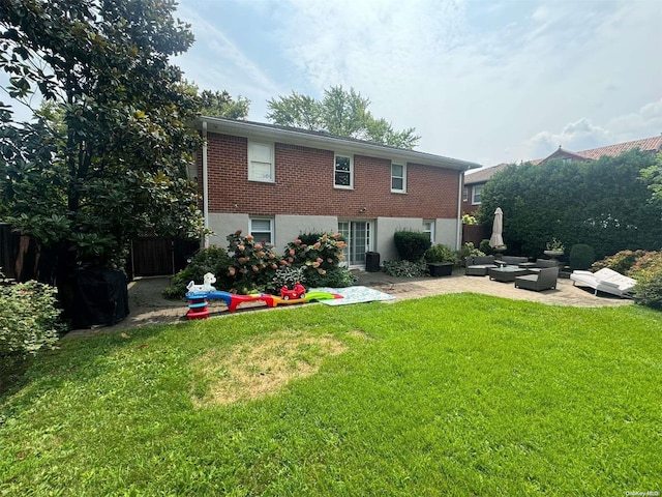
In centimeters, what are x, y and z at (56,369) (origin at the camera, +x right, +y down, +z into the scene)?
(-368, 162, 374)

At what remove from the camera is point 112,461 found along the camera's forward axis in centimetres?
222

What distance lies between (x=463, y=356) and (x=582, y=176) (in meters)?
14.3

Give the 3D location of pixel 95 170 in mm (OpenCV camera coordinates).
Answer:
(-4869, -1616, 5766)

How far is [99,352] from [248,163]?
6979mm

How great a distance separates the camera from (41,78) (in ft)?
16.1

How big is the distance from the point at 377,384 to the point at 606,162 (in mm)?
15876

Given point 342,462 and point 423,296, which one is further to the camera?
point 423,296

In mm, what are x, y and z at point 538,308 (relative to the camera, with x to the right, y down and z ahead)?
(4846, 1390, 6512)

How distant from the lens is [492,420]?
2.64 m

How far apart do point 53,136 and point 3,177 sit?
109cm

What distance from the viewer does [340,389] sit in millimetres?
3174

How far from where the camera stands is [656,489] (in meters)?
1.96

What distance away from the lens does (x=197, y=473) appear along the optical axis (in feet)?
6.88

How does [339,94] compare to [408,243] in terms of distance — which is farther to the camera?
[339,94]

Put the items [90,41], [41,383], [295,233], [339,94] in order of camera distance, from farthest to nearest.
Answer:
[339,94] → [295,233] → [90,41] → [41,383]

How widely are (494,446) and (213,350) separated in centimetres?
375

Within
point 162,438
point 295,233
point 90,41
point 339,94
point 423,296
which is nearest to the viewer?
point 162,438

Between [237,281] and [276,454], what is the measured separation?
6089mm

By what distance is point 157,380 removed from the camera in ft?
11.3

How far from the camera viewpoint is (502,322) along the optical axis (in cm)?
554

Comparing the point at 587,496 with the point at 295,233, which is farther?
the point at 295,233

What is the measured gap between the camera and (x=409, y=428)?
2.54m
